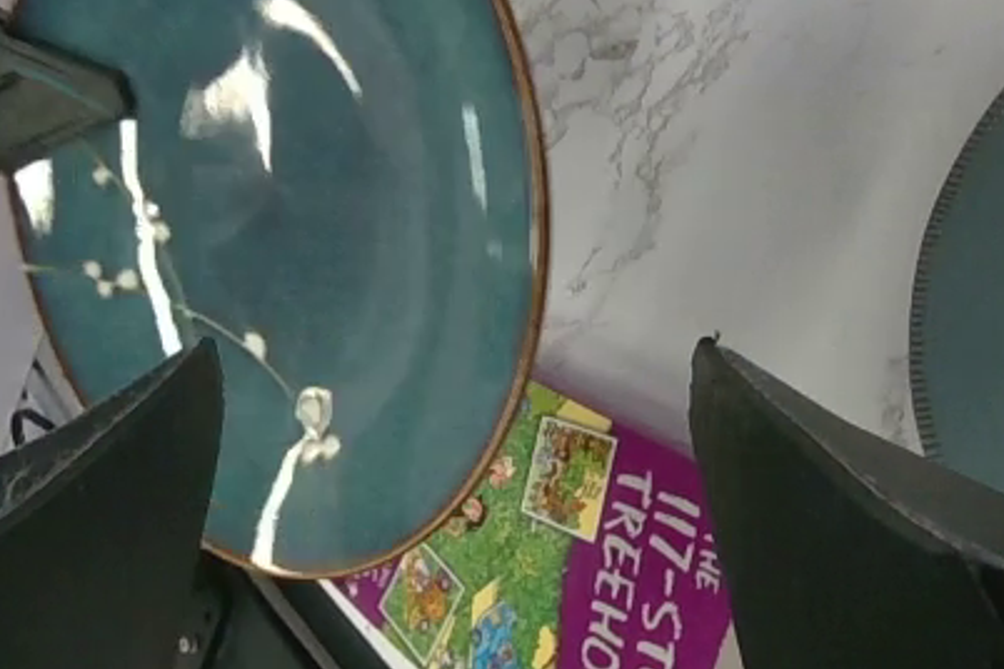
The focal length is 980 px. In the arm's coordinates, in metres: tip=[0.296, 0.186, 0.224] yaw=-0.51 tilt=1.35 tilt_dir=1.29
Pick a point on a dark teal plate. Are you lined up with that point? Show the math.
Dark teal plate: at (313, 198)
Going straight down, the gripper lands at: (969, 485)
Offset right in the image ≈ -0.084 m
Offset up in the image ≈ 0.065 m
Image right, in the arm's axes = (cos(yaw), sin(yaw)) = (cos(-0.51), sin(-0.51)) = (0.873, -0.488)
Image up, in the arm's axes = (-sin(yaw), cos(yaw)) = (0.488, 0.873)
Move = offset right * image right + offset up * image up = -0.084 * (0.873, -0.488) + 0.065 * (0.488, 0.873) = (-0.042, 0.098) m
Goal = tip + move = (0.296, 0.186) + (-0.042, 0.098) = (0.254, 0.284) m
Length of the move = sqrt((-0.042)^2 + 0.098^2) = 0.107 m
Lined up (within 0.02 m)? 0.107 >= 0.02, so no
